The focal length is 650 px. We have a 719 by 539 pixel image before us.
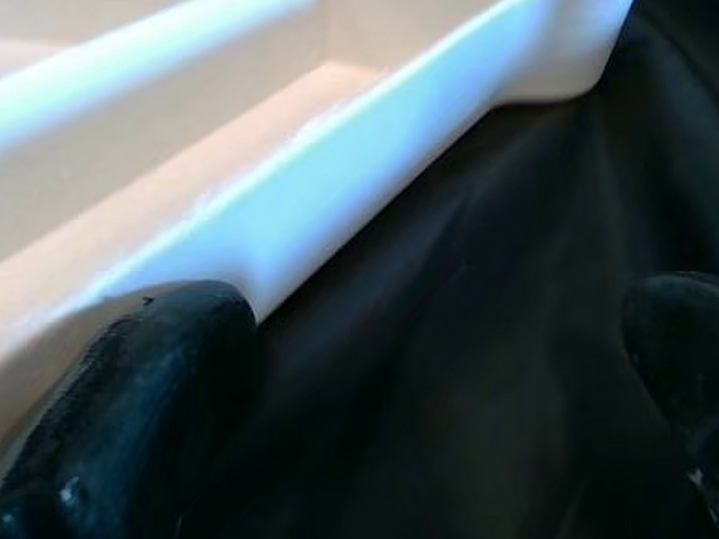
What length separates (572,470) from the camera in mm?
110

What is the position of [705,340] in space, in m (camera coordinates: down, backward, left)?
(0.009, -0.078, -0.042)

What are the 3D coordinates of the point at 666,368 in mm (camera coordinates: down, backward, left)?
(14, -88, -43)

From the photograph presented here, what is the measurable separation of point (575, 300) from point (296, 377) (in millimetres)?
64

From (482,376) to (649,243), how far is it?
0.060 m

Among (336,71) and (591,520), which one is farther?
(336,71)

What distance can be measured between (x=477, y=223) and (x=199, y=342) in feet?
0.299

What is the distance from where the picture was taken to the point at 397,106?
12.5cm

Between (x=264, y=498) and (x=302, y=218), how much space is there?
47 mm

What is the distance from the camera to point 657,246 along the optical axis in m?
0.151

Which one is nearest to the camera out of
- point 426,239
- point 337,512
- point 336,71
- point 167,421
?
point 167,421

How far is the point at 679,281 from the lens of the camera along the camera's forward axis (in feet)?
0.293

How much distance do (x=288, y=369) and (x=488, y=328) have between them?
43 mm

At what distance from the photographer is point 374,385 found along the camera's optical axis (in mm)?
120

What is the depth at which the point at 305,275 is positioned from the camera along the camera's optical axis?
5.05 inches

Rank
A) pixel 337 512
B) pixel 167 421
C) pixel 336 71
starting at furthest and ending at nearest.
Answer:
pixel 336 71 > pixel 337 512 > pixel 167 421

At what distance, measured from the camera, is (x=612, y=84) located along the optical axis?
21.1 cm

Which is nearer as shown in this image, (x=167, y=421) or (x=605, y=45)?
(x=167, y=421)

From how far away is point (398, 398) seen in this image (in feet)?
0.390

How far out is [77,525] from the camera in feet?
0.193

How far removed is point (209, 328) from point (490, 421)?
0.058 m

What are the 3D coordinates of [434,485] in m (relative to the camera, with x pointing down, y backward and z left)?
(0.036, -0.108, -0.012)
